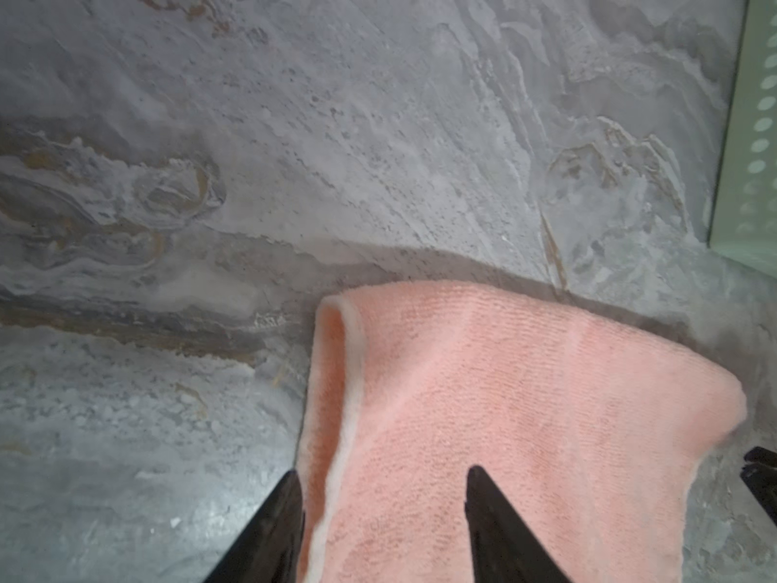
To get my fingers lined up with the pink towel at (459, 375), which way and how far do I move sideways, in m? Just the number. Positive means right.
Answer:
0.039
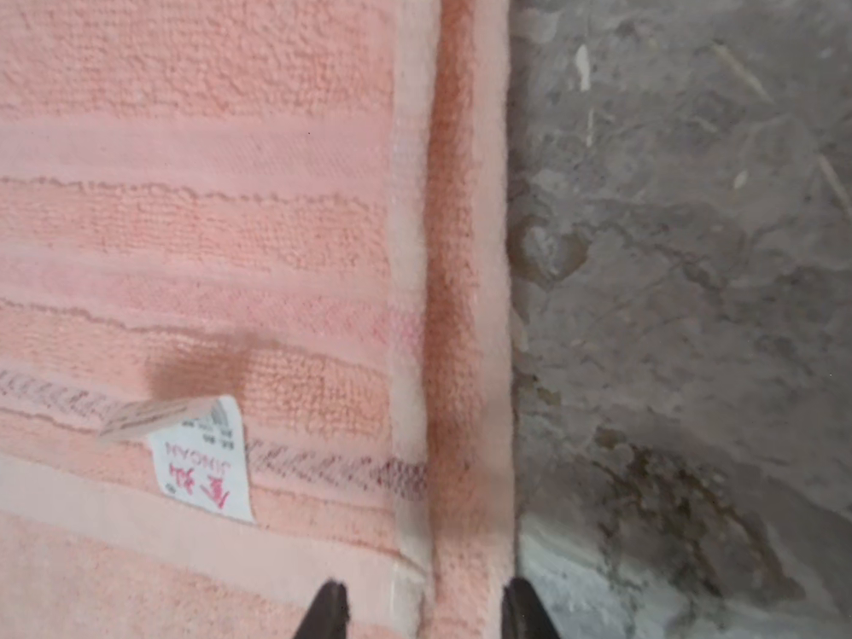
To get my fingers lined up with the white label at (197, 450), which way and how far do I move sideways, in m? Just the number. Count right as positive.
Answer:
-0.049
